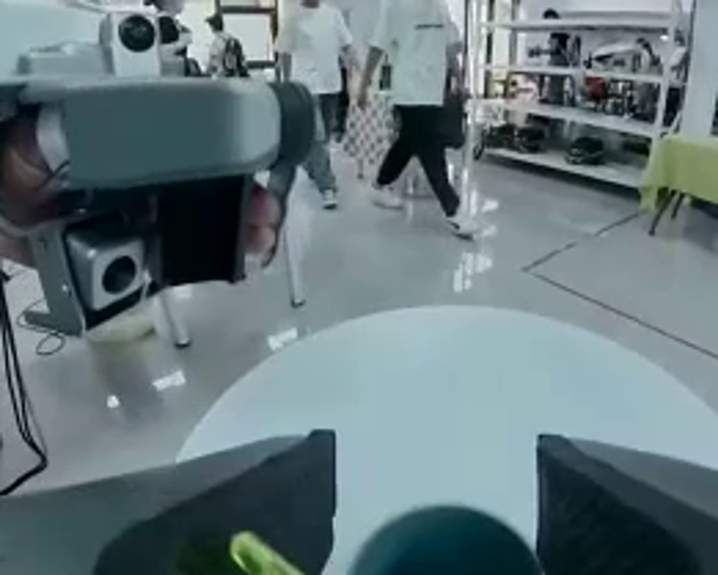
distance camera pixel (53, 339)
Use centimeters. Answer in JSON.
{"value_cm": 181.4}

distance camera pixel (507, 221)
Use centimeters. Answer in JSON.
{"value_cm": 273.5}

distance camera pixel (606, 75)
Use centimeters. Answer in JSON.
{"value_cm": 272.7}

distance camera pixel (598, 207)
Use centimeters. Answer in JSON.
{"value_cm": 287.2}

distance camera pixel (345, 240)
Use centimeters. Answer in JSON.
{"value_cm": 258.9}

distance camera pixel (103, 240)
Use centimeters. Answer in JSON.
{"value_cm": 18.2}

